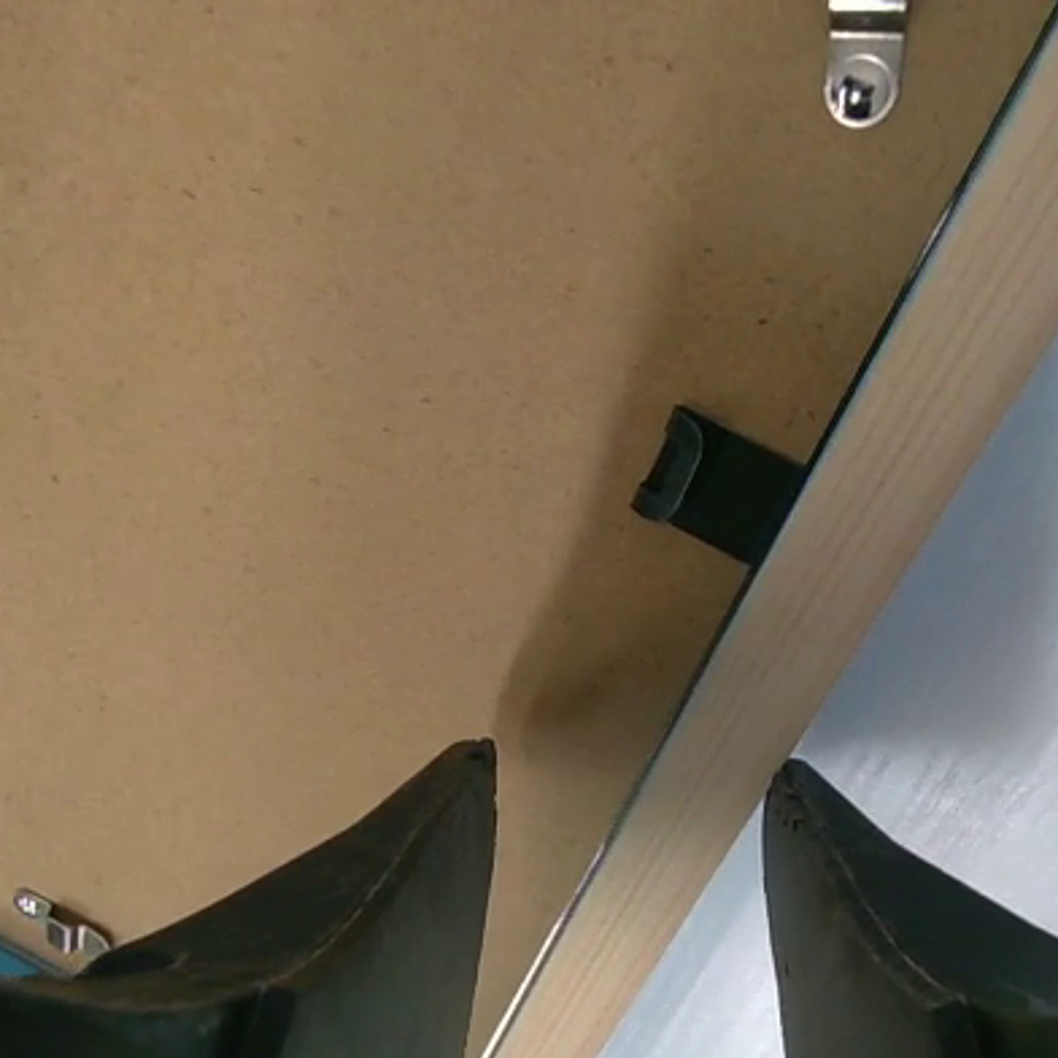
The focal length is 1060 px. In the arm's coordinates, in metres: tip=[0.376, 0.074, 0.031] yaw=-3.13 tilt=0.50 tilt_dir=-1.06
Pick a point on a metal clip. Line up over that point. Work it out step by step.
Metal clip: at (865, 60)
Going straight down, the gripper lands at: (624, 773)
Error right in the image ≈ 0.025 m
Error up in the image ≈ 0.089 m
Image right, in the arm's axes = (cos(yaw), sin(yaw)) = (cos(-3.13), sin(-3.13)) = (-1.000, -0.012)
Image up, in the arm's axes = (-sin(yaw), cos(yaw)) = (0.012, -1.000)
Move = error right · image right + error up · image up = 0.025 · (-1.000, -0.012) + 0.089 · (0.012, -1.000) = (-0.024, -0.089) m
Target = tip + move = (0.376, 0.074) + (-0.024, -0.089) = (0.352, -0.015) m
Distance to move = √((-0.024)² + (-0.089)²) = 0.092 m
Lined up already (within 0.02 m)? 0.092 ≥ 0.02, so no
